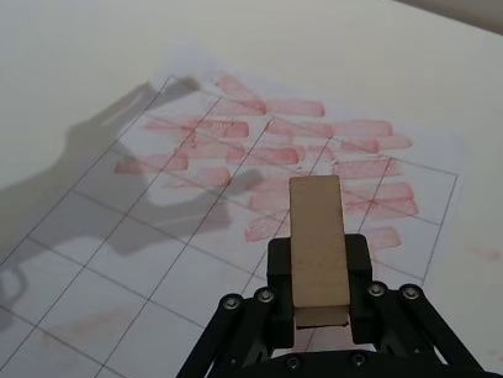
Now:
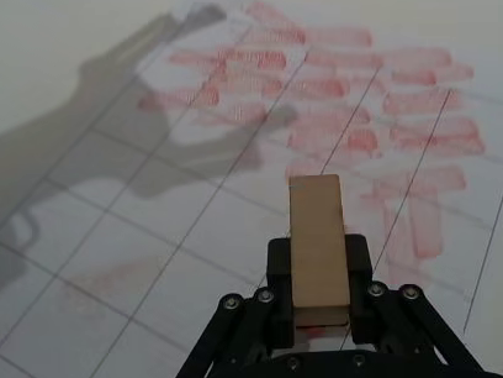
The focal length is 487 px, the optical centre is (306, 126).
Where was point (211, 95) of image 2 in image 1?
[181, 161]
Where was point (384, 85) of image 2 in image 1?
[333, 153]
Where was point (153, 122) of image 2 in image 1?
[129, 185]
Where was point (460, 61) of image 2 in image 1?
[400, 131]
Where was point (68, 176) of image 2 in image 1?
[50, 234]
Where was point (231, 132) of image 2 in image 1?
[198, 195]
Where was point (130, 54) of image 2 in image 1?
[110, 122]
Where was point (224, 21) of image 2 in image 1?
[196, 92]
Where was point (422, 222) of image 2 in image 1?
hidden
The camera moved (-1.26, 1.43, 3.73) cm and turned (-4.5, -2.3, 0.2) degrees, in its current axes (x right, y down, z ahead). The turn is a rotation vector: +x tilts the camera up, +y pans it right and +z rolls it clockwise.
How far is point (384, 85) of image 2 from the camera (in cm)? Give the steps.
In image 1: (333, 153)
Lens distortion: small
With the camera's turn undone = (333, 153) rotated by (4.5, 2.3, -0.2) degrees = (353, 115)
Disparity in x = 353 - 384 = -31 px
Pixels from centre = 353 - 306 = 47 px
Depth = (focal length · move right - pixels from centre · move ahead) / disparity = (487 · (-1.26) - 47 · 3.73) / (-31) = (-613.62 - 175.31) / (-31) = -788.93 / (-31) = 25.4 cm
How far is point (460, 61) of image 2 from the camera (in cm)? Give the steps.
In image 1: (400, 131)
Lens distortion: small
With the camera's turn undone = (400, 131) rotated by (4.5, 2.3, -0.2) degrees = (421, 92)
Disparity in x = 421 - 460 = -39 px
Pixels from centre = 421 - 306 = 115 px
Depth = (focal length · move right - pixels from centre · move ahead) / disparity = (487 · (-1.26) - 115 · 3.73) / (-39) = (-613.62 - 428.95) / (-39) = -1042.57 / (-39) = 26.7 cm
